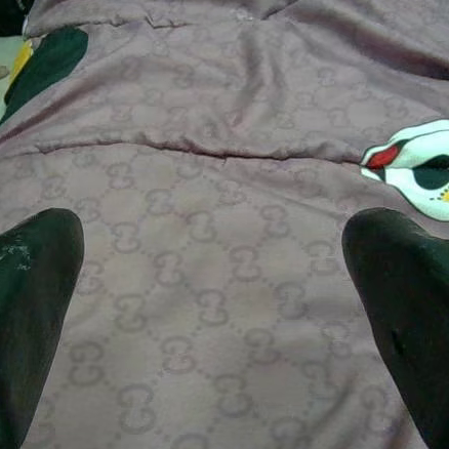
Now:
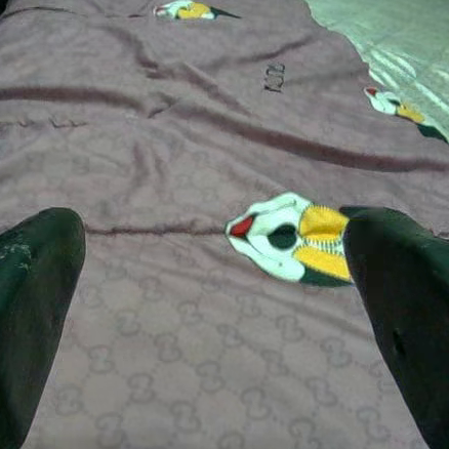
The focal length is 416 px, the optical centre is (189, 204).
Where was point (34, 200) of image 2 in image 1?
[129, 114]
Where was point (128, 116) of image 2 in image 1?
[239, 16]
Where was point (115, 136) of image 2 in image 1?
[222, 42]
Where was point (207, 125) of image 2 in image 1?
[333, 33]
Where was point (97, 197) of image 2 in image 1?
[204, 114]
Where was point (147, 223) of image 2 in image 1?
[267, 151]
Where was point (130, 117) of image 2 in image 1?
[242, 17]
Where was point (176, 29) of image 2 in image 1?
out of view
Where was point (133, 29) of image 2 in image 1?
out of view
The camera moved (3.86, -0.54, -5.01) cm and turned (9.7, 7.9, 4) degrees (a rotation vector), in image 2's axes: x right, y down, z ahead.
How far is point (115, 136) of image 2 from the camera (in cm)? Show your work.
Same point in image 1: (222, 42)
Lens distortion: small
Corrected for the turn = (222, 42) rotated by (-9.7, -7.9, -4) degrees = (156, 119)
Disparity in x = 156 - 115 = 41 px
Pixels from centre = 156 - 189 = -33 px
Depth = (focal length * move right - pixels from centre * move ahead) / disparity = (416 * 3.86 - (-33) * (-5.01)) / 41 = (1605.76 - 165.33) / 41 = 1440.43 / 41 = 35.1 cm
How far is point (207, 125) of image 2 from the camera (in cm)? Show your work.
Same point in image 1: (333, 33)
Lens distortion: small
Corrected for the turn = (333, 33) rotated by (-9.7, -7.9, -4) degrees = (257, 108)
Disparity in x = 257 - 207 = 50 px
Pixels from centre = 257 - 189 = 68 px
Depth = (focal length * move right - pixels from centre * move ahead) / disparity = (416 * 3.86 - 68 * (-5.01)) / 50 = (1605.76 - (-340.68)) / 50 = 1946.44 / 50 = 38.9 cm
